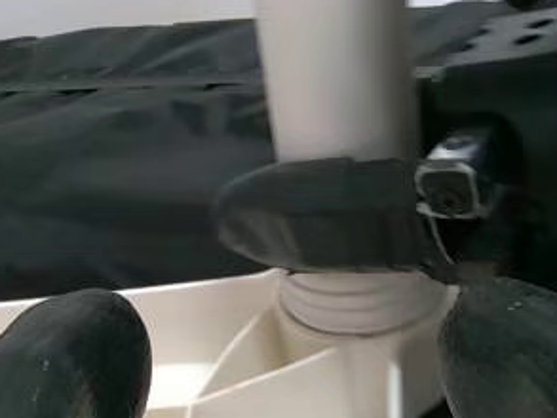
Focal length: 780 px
range the corner socket at pixel (354,303) to the surface at (352,109): 4.3 cm.
camera-to-corner socket at pixel (354,303) distance: 17.5 cm.
proximity winner the surface at (67,399) vs the surface at (352,109): The surface at (67,399).
the surface at (419,310) depth value: 17.6 cm.
camera-to-surface at (417,141) distance: 17.3 cm.
which nearer the surface at (80,392) or the surface at (510,234): The surface at (80,392).
the surface at (268,384) ↔ the surface at (417,141) distance: 6.5 cm.
the surface at (268,384) distance to camera: 18.1 cm.
